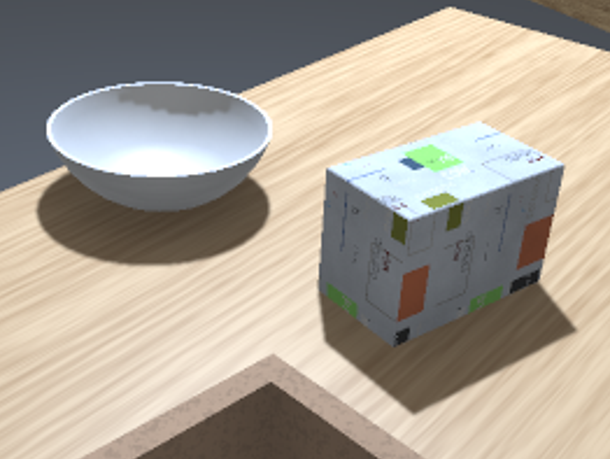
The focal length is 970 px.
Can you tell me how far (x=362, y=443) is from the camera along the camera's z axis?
1.170 feet

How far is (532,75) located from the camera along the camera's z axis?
90.3cm

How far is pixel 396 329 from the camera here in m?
0.525

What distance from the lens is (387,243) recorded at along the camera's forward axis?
51.0 centimetres

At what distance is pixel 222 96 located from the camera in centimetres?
70.8

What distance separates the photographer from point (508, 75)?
2.953 ft

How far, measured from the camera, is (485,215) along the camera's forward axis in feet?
1.736

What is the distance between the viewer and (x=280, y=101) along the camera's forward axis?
2.685ft

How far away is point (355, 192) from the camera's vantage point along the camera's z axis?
1.708 feet
